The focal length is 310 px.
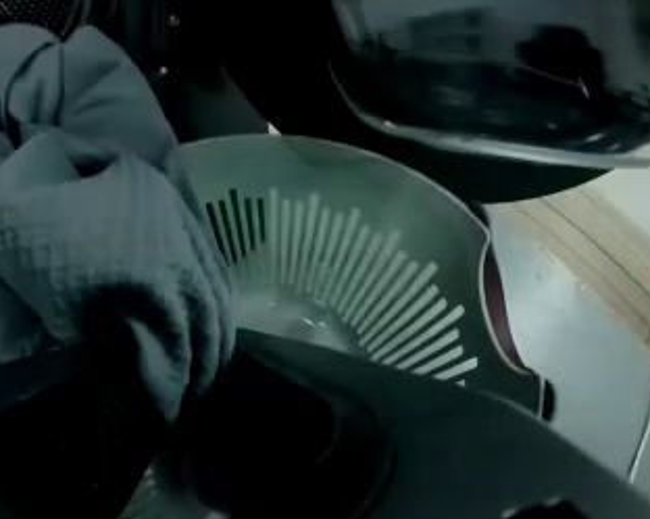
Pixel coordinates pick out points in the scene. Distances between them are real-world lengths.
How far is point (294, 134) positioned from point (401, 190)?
3.79 inches

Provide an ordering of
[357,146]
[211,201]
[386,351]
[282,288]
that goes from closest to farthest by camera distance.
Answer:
[357,146] < [211,201] < [386,351] < [282,288]

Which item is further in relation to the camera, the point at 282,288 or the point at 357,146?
the point at 282,288

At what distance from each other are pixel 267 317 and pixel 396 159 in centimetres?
30.0

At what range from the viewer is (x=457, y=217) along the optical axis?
23.2cm

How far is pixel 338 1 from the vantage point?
13.0 centimetres

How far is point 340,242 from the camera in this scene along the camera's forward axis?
336 millimetres

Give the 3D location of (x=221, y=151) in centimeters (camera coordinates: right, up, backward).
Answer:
(-8.5, 9.2, -24.9)

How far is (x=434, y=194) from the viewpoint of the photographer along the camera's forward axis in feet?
0.780

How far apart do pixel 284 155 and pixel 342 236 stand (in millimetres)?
105

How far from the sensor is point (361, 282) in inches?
14.12

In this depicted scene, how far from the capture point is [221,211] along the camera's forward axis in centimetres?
31.5

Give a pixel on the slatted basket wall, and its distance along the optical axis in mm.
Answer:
(365,257), 330 mm

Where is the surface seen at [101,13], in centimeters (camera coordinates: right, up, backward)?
(-40.2, 47.5, -37.4)

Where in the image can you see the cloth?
(78, 224)

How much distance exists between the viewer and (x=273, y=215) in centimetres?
33.2

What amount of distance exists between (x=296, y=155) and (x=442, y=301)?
0.557 feet

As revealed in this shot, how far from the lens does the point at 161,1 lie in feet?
0.522
